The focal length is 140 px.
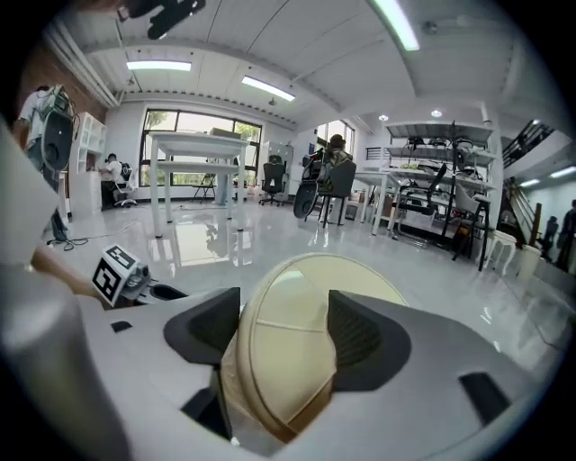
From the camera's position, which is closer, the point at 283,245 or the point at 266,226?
the point at 283,245

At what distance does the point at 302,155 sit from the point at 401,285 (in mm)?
5396

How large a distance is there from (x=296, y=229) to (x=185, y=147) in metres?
1.370

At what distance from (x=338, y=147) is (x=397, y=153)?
1.569 metres

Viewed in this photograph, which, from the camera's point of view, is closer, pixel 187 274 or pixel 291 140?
pixel 187 274

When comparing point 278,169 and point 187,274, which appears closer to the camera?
point 187,274

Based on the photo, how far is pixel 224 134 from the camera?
0.929 meters

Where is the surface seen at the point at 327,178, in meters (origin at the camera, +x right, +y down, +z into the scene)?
(0.477, -0.536, 1.460)

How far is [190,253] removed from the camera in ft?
2.388

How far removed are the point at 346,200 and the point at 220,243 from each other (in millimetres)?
1657

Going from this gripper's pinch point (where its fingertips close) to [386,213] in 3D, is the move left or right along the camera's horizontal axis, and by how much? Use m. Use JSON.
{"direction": "right", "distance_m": 1.830}

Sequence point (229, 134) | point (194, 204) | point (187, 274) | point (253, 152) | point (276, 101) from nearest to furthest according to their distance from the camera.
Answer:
point (187, 274), point (229, 134), point (194, 204), point (276, 101), point (253, 152)

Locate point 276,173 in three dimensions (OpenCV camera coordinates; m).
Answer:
(-0.201, -1.260, 3.129)

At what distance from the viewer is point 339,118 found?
307.2 cm

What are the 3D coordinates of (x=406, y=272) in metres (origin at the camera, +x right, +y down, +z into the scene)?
(0.792, 0.304, 0.689)

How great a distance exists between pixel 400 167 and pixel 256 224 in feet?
8.081

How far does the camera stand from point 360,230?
1684 mm

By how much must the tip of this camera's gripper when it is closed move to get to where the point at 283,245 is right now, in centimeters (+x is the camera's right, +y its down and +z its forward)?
(-0.9, 9.2, 89.9)

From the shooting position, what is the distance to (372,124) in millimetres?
6042

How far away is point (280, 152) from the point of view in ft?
13.056

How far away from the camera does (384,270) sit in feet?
2.357

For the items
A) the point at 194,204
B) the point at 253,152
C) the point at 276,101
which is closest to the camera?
the point at 194,204

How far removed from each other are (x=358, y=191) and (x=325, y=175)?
7154mm

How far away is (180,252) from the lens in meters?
0.716

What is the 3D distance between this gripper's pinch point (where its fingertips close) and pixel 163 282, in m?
0.654

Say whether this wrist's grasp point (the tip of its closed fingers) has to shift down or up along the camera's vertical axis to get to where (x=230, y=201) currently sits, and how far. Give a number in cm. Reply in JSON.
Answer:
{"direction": "up", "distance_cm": 36.1}

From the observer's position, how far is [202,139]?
0.834 m
